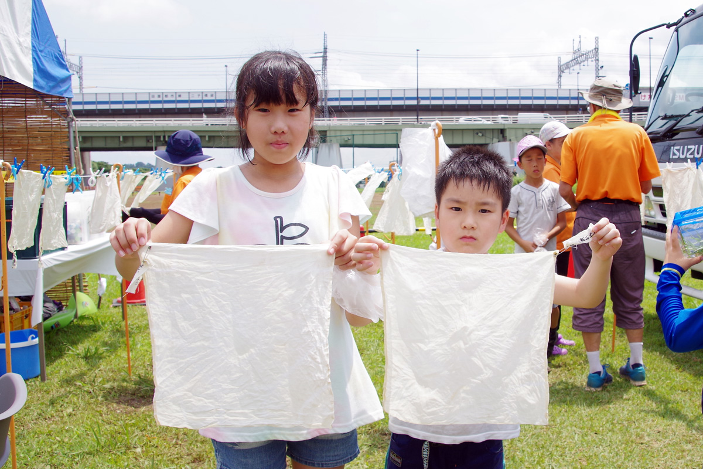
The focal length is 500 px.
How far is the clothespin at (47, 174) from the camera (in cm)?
339.3
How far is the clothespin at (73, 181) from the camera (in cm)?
422.7
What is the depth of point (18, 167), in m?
2.892
